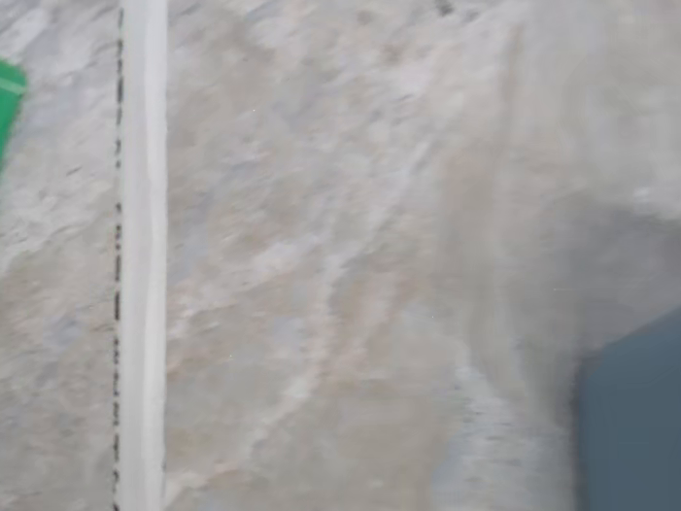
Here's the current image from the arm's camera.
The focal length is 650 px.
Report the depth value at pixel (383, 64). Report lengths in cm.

21.0 centimetres

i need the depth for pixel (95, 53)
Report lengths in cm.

16.6 centimetres

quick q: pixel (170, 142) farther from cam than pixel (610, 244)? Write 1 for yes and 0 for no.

0

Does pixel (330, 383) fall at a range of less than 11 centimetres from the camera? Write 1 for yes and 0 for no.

0

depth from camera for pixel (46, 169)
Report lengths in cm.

15.1 centimetres

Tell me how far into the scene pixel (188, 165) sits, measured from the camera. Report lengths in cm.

17.1 centimetres

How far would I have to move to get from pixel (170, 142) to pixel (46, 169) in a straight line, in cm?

3.3 centimetres

